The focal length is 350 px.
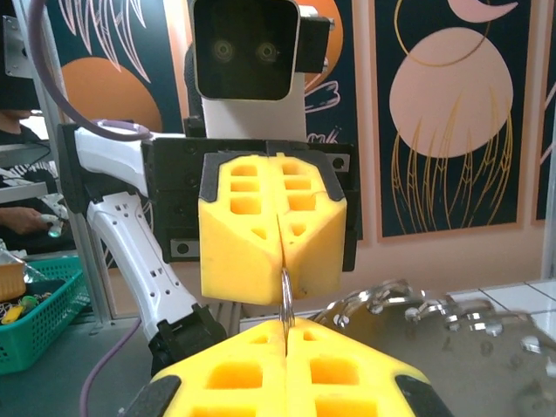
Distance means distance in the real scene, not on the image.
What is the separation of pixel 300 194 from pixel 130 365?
59.7 cm

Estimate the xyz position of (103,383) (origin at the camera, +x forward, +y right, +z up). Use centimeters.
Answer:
(54.6, -28.1, -28.1)

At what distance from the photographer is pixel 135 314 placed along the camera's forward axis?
747 millimetres

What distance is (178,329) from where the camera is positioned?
41.0cm

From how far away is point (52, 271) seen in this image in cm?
85.9

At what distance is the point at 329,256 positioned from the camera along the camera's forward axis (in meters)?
0.110

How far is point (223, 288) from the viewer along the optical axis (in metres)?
0.109

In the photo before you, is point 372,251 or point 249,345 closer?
point 249,345

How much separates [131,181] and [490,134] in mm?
714

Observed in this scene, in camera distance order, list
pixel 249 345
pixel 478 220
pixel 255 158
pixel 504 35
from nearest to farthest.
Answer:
pixel 249 345 < pixel 255 158 < pixel 504 35 < pixel 478 220

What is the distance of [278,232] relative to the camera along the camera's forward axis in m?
0.102

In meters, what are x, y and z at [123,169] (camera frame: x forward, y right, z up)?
(0.361, -0.162, 0.041)

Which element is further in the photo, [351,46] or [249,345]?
[351,46]

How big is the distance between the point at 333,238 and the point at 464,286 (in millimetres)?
799

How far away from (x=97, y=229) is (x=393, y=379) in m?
0.472

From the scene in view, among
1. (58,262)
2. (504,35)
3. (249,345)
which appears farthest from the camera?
(58,262)

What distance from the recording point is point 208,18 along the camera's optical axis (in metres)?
0.132

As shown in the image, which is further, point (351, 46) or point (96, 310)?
point (96, 310)

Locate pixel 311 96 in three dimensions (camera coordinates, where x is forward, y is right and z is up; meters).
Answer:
(0.685, 0.066, 0.222)

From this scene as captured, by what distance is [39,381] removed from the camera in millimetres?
568

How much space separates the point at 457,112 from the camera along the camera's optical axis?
0.709 metres

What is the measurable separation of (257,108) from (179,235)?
0.073 metres

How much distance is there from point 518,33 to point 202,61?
2.593 feet
